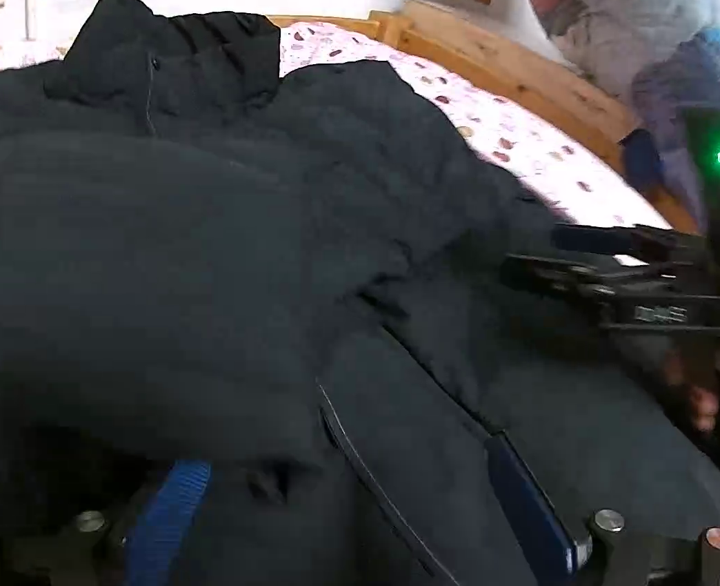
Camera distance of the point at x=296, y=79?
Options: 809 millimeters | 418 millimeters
418 millimeters
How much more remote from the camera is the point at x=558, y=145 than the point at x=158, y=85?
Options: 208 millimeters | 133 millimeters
133 millimeters
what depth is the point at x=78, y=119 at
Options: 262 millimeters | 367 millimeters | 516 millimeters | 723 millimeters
262 millimeters
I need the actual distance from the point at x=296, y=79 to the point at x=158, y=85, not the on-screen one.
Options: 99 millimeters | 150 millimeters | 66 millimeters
150 millimeters
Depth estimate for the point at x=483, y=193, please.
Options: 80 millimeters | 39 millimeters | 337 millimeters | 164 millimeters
337 millimeters
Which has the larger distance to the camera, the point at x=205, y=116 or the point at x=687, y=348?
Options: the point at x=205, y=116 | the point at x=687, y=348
the point at x=205, y=116
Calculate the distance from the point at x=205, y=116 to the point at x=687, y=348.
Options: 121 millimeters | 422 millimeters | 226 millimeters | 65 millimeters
422 millimeters
